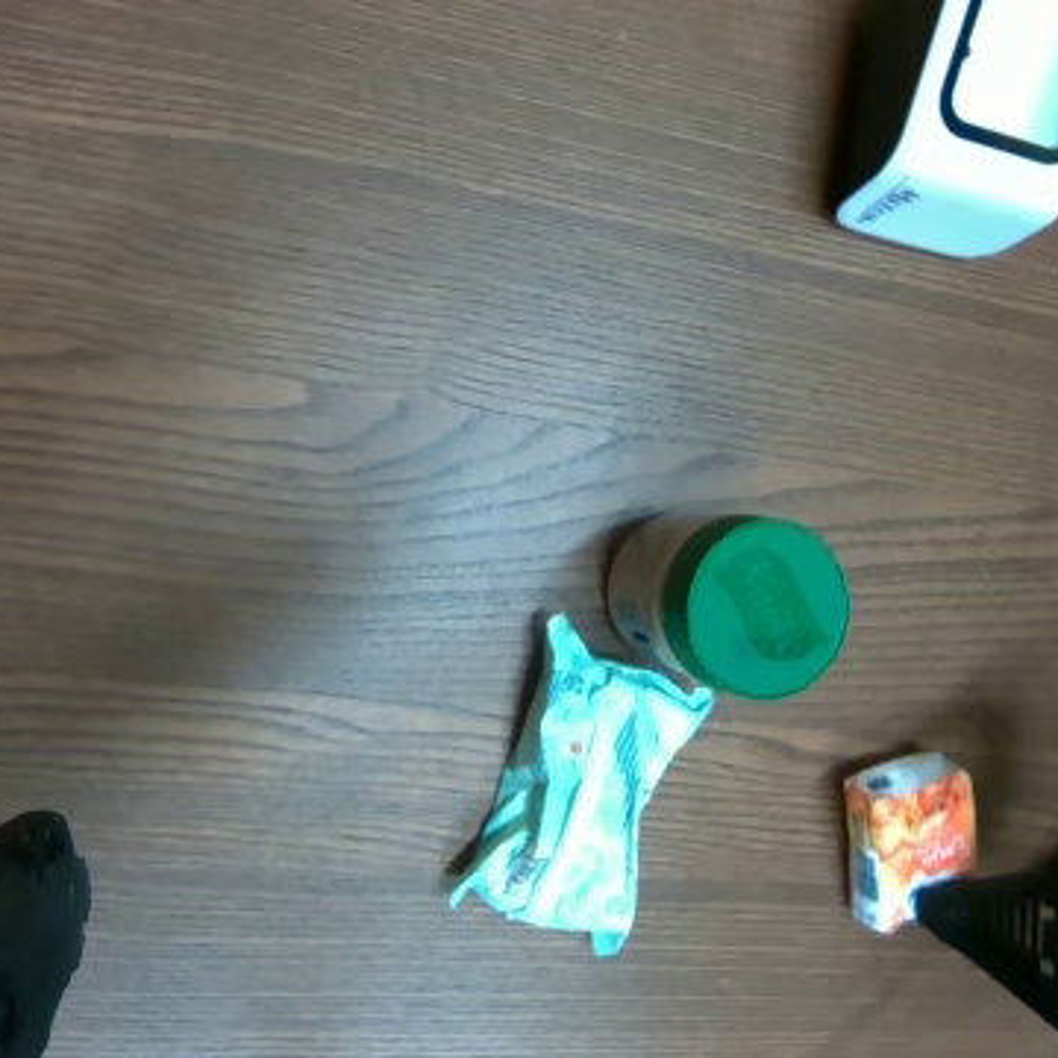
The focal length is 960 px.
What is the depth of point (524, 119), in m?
0.40
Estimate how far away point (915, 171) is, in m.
0.38
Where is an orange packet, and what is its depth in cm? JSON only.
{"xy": [909, 794], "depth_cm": 42.5}
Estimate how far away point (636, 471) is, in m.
0.41
